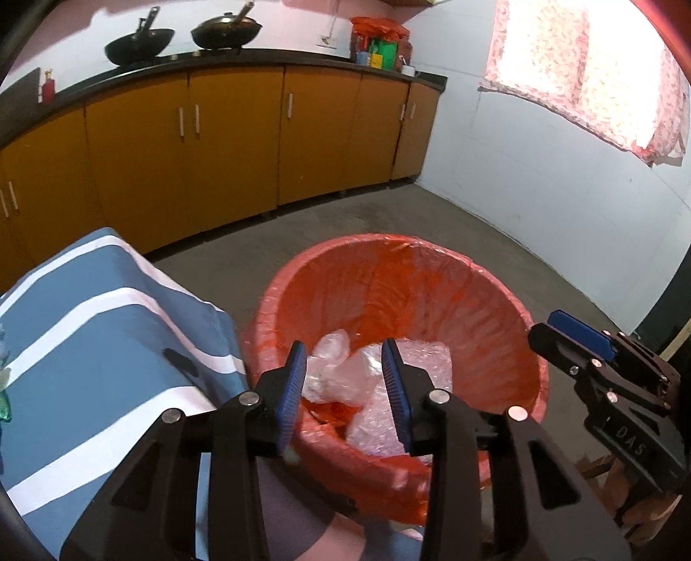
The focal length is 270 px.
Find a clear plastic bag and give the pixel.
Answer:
(331, 364)

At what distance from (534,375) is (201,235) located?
1.251m

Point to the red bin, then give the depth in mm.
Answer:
[432, 276], 334 mm

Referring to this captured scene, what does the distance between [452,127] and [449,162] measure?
0.847ft

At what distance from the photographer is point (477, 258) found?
124.7 cm

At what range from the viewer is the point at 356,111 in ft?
3.708

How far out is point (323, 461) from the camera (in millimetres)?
130

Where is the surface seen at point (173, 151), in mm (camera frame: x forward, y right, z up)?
(709, -601, 453)

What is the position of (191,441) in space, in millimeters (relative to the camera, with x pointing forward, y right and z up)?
(61, -47, -49)

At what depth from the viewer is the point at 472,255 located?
126.2 cm

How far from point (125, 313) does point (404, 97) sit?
1616 mm

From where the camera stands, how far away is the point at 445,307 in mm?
342

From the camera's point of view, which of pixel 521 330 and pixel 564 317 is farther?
pixel 521 330

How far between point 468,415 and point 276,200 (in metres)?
1.239

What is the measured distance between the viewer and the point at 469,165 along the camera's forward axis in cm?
151.3

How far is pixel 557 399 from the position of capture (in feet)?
2.203

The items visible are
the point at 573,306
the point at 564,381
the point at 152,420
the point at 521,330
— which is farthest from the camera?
the point at 573,306

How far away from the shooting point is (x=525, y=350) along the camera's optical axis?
8.91 inches

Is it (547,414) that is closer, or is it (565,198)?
(547,414)
